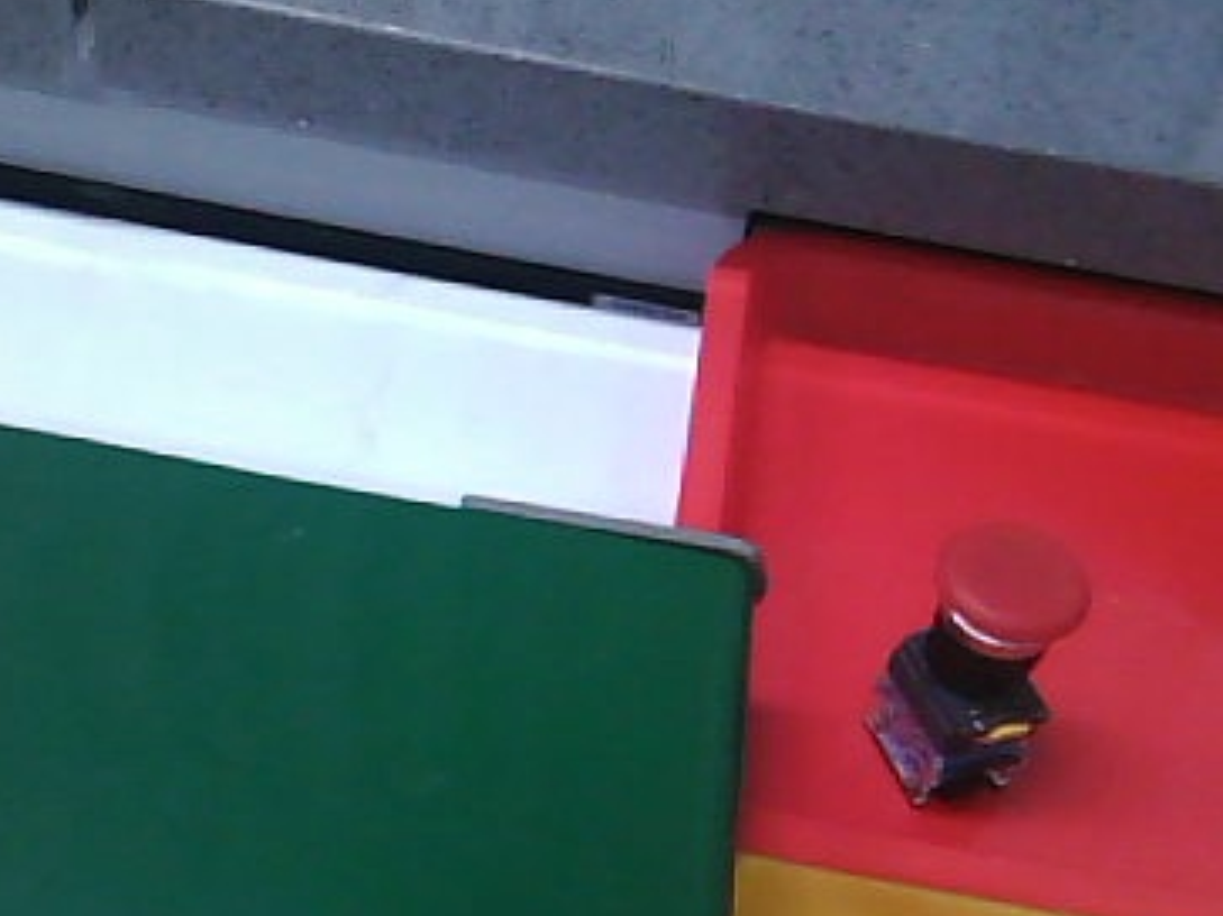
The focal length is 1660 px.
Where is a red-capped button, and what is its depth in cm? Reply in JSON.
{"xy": [1015, 597], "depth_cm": 41.0}
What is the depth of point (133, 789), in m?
0.361
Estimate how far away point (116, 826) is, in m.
0.356
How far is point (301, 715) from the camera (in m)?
0.378
